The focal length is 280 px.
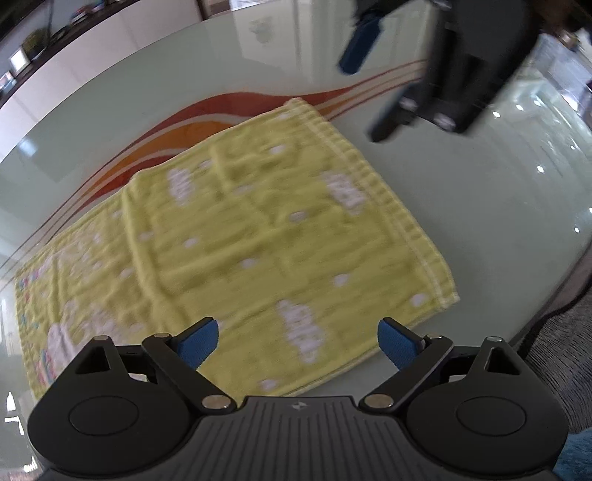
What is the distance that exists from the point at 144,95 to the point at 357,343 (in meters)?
0.382

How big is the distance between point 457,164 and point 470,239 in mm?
93

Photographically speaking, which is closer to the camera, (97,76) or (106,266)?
(106,266)

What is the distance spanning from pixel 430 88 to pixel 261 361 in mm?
187

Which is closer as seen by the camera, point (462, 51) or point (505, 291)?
point (462, 51)

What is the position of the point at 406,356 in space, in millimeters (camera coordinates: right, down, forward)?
(44, 45, 101)

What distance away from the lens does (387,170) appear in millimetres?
246

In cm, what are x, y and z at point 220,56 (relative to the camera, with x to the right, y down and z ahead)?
(-11.3, -27.1, 30.1)

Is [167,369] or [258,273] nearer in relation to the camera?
[167,369]

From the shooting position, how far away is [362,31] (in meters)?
0.148

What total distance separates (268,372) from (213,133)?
22.4 cm

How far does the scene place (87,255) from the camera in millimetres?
199

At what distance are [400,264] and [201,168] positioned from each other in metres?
0.188

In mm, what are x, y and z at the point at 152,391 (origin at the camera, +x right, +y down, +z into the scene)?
(-39, 37, 56)

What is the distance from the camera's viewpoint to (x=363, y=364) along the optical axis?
0.628 feet

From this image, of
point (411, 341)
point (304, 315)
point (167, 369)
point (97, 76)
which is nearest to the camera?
point (167, 369)

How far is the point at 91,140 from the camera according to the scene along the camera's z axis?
25.6cm

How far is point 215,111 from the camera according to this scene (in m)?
0.260

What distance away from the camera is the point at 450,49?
86 millimetres

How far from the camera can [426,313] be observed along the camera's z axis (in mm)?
196

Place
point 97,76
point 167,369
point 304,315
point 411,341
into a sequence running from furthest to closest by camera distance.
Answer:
point 97,76 > point 304,315 > point 411,341 > point 167,369

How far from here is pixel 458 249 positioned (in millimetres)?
215

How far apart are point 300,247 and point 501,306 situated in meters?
0.191
